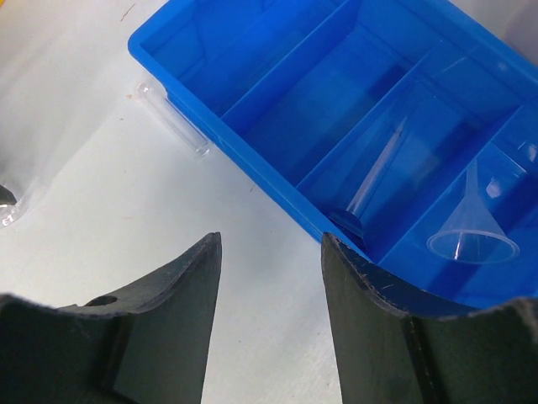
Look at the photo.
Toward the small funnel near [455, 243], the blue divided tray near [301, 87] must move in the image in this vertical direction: down.
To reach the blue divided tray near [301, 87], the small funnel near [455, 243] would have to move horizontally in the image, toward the left.
